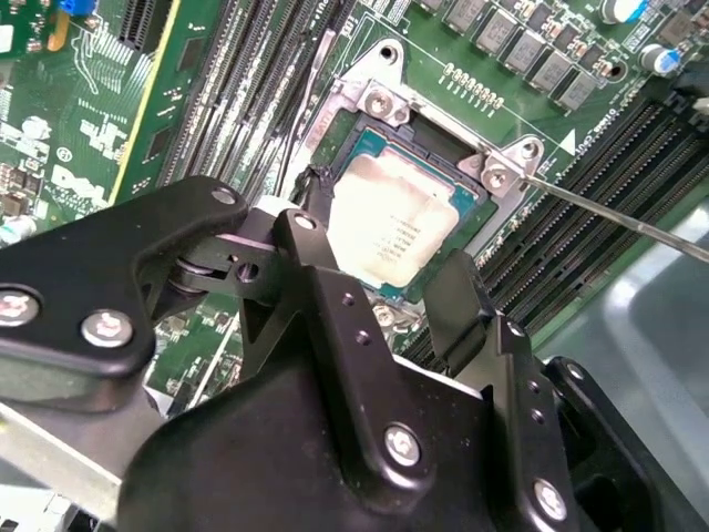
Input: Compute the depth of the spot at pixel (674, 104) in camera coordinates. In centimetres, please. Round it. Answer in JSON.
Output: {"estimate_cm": 12}
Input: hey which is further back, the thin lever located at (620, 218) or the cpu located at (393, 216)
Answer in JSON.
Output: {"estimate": "cpu"}
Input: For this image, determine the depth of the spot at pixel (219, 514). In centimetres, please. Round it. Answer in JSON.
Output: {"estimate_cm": 5}
